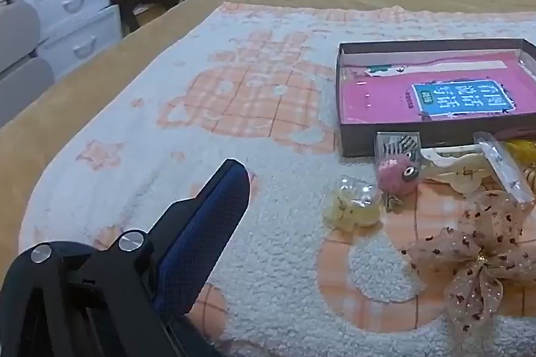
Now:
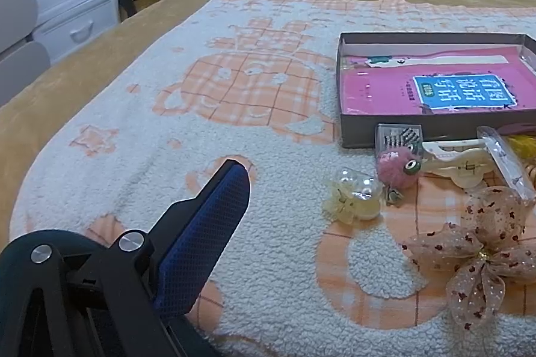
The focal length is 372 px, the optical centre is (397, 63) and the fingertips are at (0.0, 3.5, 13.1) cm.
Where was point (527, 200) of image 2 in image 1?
[524, 203]
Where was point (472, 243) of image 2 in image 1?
[469, 247]
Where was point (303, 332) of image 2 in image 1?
[306, 337]
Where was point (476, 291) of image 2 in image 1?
[474, 294]
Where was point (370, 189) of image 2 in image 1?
[369, 197]
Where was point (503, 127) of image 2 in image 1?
[500, 131]
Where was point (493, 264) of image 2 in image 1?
[491, 266]
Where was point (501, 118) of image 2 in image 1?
[499, 123]
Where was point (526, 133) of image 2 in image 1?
[523, 137]
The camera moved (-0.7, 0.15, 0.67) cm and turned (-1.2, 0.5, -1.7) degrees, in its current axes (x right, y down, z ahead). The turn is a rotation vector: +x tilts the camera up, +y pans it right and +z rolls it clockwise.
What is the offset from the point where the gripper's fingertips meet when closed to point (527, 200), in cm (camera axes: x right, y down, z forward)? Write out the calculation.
Match in image 1: (524, 203)
Lens distortion: too large to triangulate
Depth ≈ 27.9 cm
Right of the camera ≈ 10.8 cm
Down from the camera ≈ 11.3 cm
Offset = (right, down, depth) - fingertips = (10.8, 11.3, 27.9) - (0.0, 3.5, 13.1) = (10.8, 7.8, 14.8) cm
Between the fingers? no
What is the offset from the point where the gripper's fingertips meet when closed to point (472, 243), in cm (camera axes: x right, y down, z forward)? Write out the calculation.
Match in image 1: (469, 247)
Lens distortion: too large to triangulate
Depth ≈ 22.5 cm
Right of the camera ≈ 5.0 cm
Down from the camera ≈ 12.1 cm
Offset = (right, down, depth) - fingertips = (5.0, 12.1, 22.5) - (0.0, 3.5, 13.1) = (5.0, 8.6, 9.4) cm
Between the fingers? no
